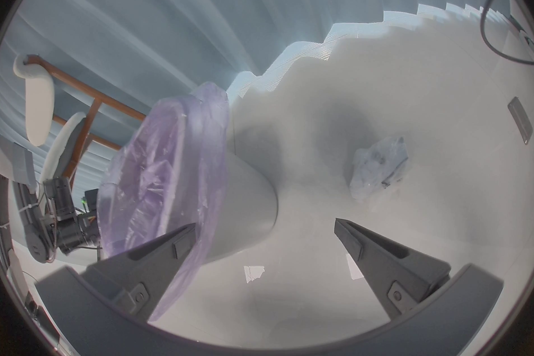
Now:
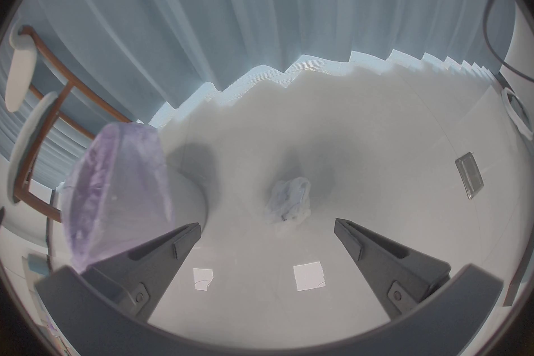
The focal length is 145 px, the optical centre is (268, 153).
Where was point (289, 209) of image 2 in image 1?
[392, 171]
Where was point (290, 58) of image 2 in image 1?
[325, 27]
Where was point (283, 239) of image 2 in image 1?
[375, 215]
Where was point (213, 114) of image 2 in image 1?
[258, 100]
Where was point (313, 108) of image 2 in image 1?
[366, 71]
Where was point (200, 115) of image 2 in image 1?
[242, 104]
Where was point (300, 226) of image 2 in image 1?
[391, 196]
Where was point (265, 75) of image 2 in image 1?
[301, 52]
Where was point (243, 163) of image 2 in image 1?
[309, 141]
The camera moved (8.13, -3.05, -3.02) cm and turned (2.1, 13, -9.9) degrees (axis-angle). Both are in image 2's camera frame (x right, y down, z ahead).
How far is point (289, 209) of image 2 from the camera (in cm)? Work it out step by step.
Same point in image 1: (392, 171)
Lens distortion: too large to triangulate
Depth: about 20.8 cm
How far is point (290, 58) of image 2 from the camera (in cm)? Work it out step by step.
Same point in image 1: (325, 27)
Lens distortion: too large to triangulate
Depth: about 43.1 cm
